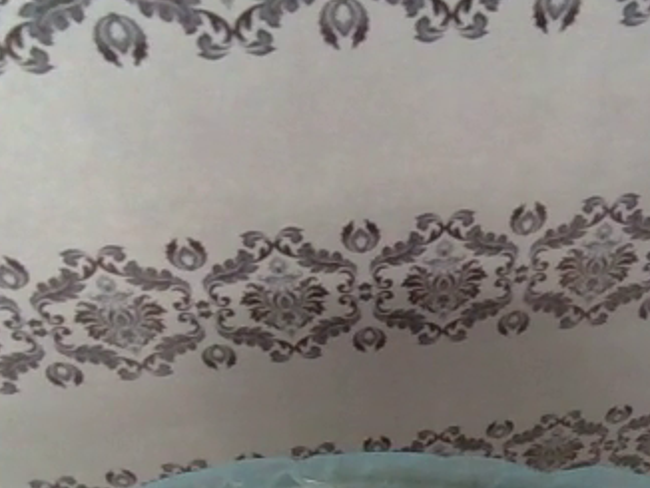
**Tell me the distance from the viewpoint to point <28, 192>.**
25.6cm

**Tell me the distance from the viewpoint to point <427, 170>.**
25.9cm

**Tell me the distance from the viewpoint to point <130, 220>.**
26.5cm

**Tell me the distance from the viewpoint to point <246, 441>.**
35.2cm

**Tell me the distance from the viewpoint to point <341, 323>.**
30.5cm

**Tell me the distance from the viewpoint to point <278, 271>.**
28.5cm

